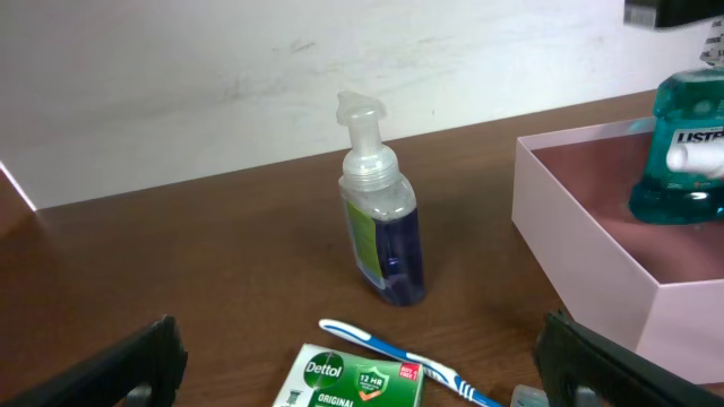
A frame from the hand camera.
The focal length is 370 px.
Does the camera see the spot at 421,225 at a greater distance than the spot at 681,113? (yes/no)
Yes
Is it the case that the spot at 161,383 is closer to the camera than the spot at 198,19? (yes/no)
Yes
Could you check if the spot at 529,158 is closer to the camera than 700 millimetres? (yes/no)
Yes
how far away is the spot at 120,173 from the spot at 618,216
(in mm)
719 millimetres
